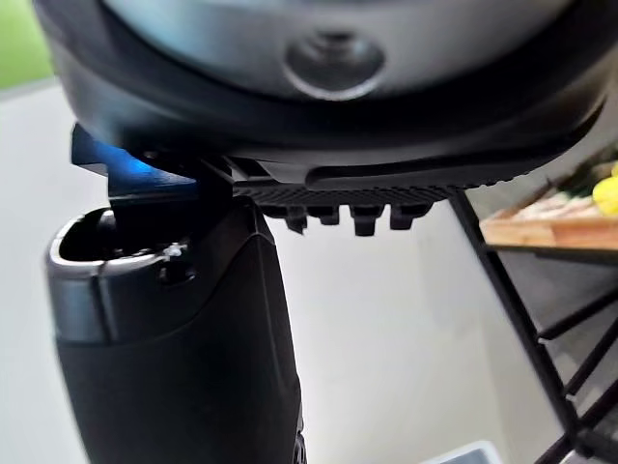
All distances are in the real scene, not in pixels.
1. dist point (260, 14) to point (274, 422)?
distance from point (260, 14) to point (274, 422) is roughly 3.2 inches
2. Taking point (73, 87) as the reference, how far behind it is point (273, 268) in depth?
The distance from the camera to point (273, 268) exceeds that to point (73, 87) by 1.0 inches.
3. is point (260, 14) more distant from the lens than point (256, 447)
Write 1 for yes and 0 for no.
0
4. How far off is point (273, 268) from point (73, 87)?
The straight-line distance between point (73, 87) and point (273, 268) is 2.0 inches.
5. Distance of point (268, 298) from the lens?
In this image, the depth of point (268, 298) is roughly 2.7 inches.
